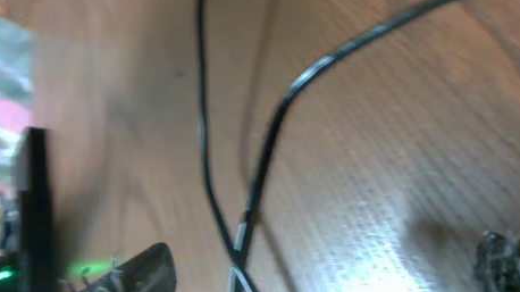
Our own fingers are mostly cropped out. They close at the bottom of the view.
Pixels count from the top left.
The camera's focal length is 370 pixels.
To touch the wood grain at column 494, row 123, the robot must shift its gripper 5.3 centimetres to the right, 3.1 centimetres up and 3.1 centimetres forward.
